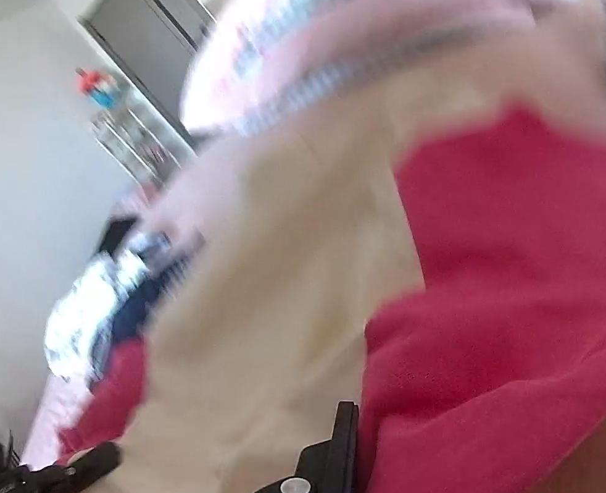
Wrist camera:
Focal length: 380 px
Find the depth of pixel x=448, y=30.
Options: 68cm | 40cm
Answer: 68cm
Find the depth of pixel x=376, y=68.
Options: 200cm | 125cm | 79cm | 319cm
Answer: 79cm
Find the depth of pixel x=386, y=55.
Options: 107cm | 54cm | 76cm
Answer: 76cm
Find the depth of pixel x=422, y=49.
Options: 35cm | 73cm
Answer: 73cm
